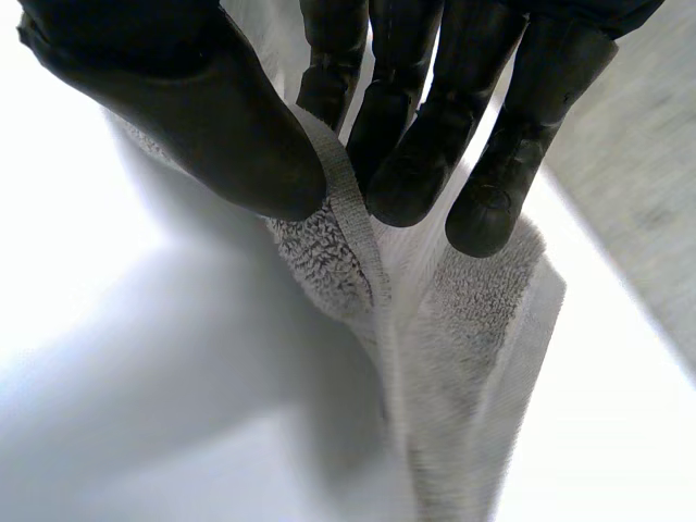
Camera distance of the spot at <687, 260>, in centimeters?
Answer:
50.3cm.
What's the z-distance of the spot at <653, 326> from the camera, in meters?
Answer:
0.514m.
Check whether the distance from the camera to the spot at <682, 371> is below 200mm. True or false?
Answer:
False.
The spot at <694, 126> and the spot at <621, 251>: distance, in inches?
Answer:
6.4in.
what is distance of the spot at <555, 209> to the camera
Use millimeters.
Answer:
546mm.
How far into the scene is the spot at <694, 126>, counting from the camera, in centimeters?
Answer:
48.2cm.
